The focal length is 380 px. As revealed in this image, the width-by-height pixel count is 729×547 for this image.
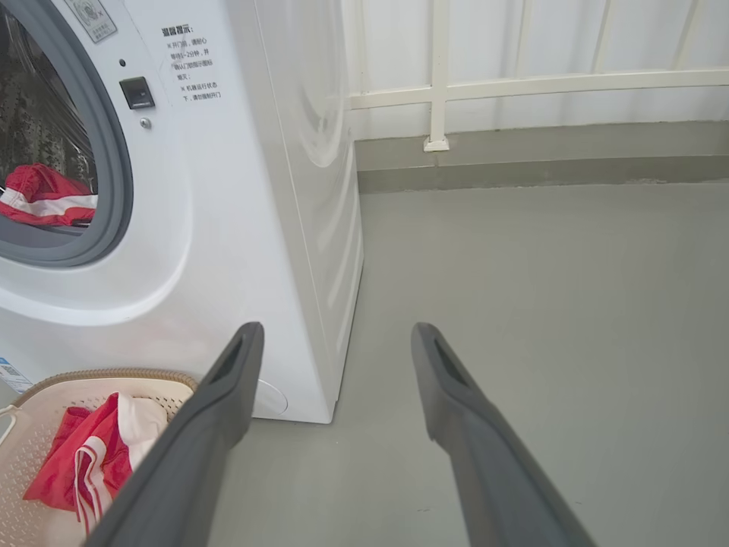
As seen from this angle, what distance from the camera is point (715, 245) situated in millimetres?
755

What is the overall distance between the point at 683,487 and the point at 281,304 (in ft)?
1.58

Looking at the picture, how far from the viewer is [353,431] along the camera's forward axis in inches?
20.18

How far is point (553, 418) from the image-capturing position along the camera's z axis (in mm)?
511

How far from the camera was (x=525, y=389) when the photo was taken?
1.795 ft

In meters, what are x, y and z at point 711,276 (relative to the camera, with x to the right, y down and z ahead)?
(0.598, 0.005, 0.691)

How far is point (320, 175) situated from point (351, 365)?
31.7 cm

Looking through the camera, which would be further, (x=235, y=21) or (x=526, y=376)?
(x=526, y=376)

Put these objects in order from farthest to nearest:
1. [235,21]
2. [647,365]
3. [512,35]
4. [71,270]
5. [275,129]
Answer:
1. [512,35]
2. [647,365]
3. [71,270]
4. [275,129]
5. [235,21]

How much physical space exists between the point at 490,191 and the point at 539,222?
18.9 centimetres

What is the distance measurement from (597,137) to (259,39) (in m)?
1.08

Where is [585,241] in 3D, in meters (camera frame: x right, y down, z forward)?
(0.448, -0.065, 0.808)

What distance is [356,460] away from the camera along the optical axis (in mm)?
481

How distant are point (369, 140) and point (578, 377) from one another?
0.89m

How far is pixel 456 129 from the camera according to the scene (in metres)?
1.17

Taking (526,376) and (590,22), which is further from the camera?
(590,22)

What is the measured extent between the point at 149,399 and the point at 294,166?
380mm

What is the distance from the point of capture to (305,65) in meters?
0.35

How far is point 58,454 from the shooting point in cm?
41.8

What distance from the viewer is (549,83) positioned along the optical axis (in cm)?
99.0

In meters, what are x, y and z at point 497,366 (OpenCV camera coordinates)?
(0.197, 0.141, 0.583)

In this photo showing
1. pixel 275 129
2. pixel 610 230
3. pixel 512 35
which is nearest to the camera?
pixel 275 129

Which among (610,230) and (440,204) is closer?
(610,230)
